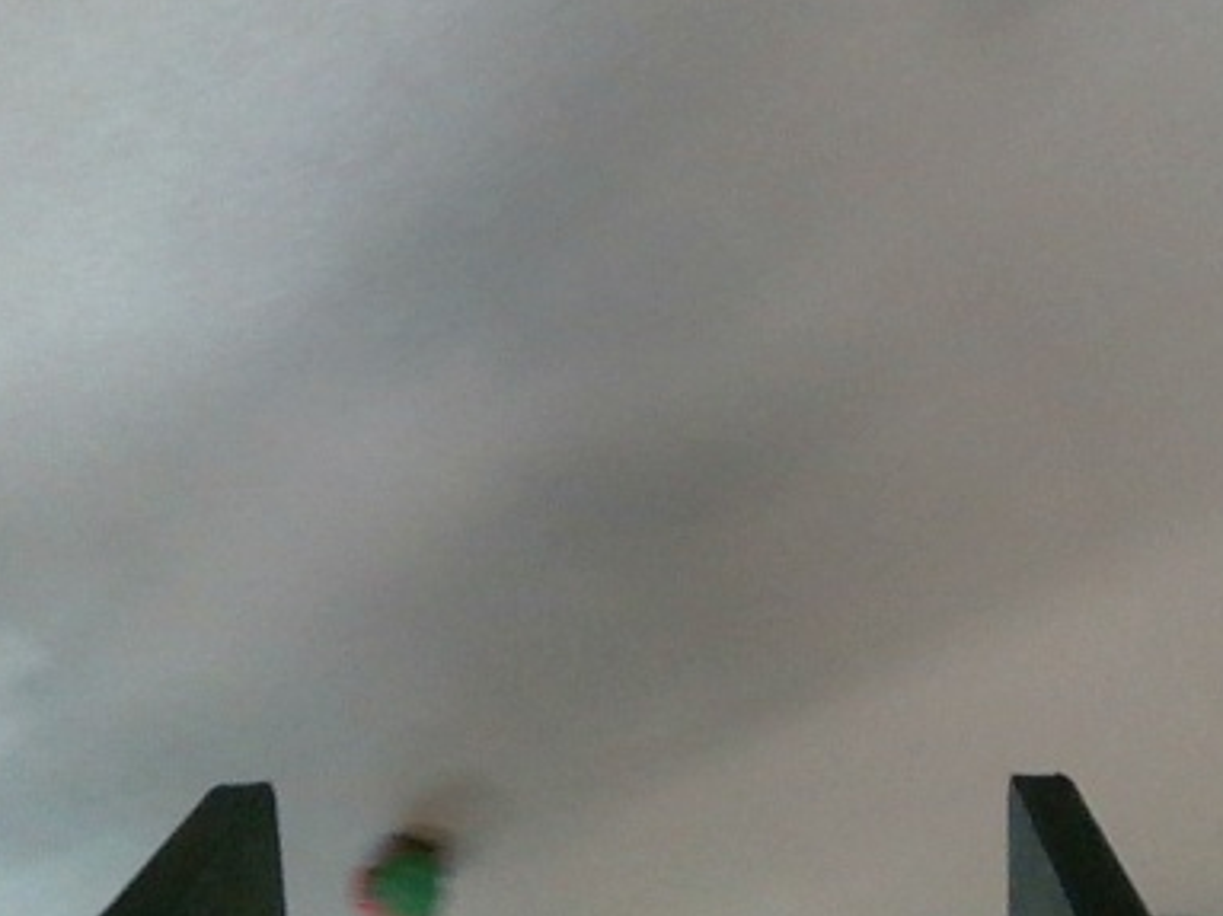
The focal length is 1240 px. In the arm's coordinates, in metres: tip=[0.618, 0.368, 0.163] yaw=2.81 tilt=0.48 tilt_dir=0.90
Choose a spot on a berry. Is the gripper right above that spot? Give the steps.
Berry: at (407, 885)
Spot straight below the gripper: (792, 227)
Error right in the image ≈ -0.130 m
Error up in the image ≈ -0.256 m
Image right, in the arm's axes = (cos(yaw), sin(yaw)) = (cos(2.81), sin(2.81)) = (-0.946, 0.326)
Image up, in the arm's axes = (-sin(yaw), cos(yaw)) = (-0.326, -0.946)
Move = error right × image right + error up × image up = -0.130 × (-0.946, 0.326) + (-0.256) × (-0.326, -0.946) = (0.206, 0.200) m
Target = tip + move = (0.618, 0.368) + (0.206, 0.200) = (0.824, 0.568) m
Distance to move = √(0.206² + 0.200²) = 0.287 m
Lined up (within 0.02 m)? 0.287 ≥ 0.02, so no
